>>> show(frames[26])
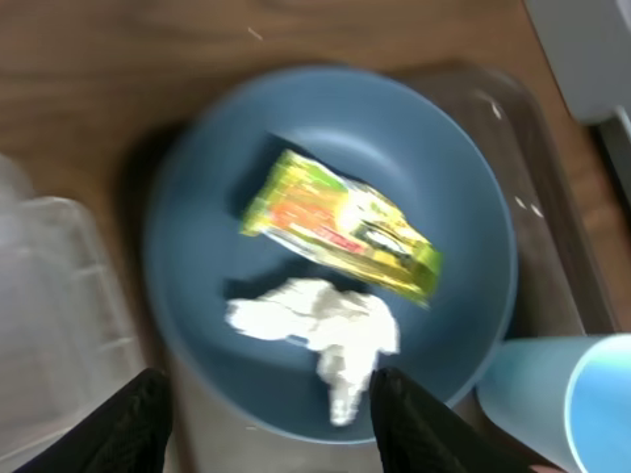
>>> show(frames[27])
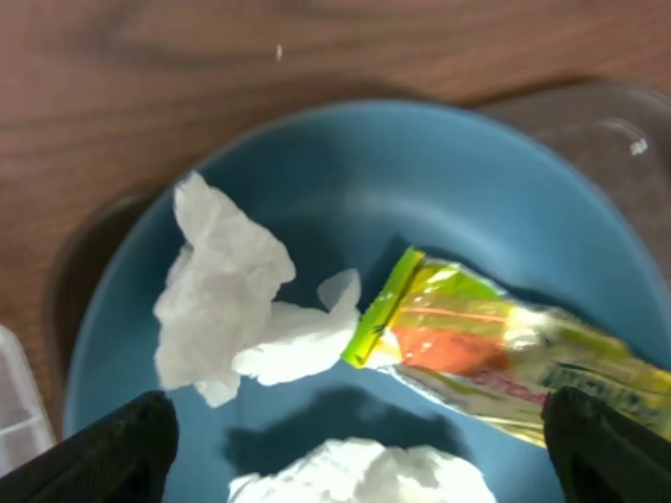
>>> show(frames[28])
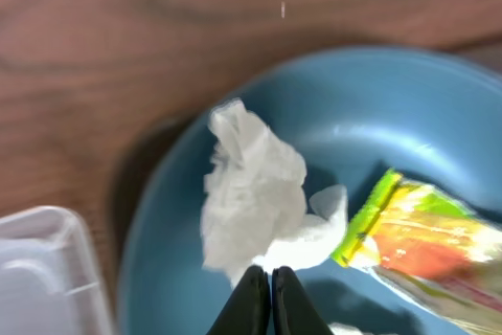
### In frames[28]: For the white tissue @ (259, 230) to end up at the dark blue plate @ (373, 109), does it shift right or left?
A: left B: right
B

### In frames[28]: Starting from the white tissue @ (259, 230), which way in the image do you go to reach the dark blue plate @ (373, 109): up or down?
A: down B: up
B

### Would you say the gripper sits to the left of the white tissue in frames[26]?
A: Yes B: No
A

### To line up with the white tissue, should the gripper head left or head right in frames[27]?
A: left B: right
A

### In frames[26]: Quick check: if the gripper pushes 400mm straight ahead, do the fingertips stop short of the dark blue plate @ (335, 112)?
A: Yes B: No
B

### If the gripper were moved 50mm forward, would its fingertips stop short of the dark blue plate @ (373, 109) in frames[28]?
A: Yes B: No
A

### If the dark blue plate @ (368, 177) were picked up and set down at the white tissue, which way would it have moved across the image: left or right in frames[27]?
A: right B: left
B

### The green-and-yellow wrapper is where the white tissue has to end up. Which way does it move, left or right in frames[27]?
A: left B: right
B

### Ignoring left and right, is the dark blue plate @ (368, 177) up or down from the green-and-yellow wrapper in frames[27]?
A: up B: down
A

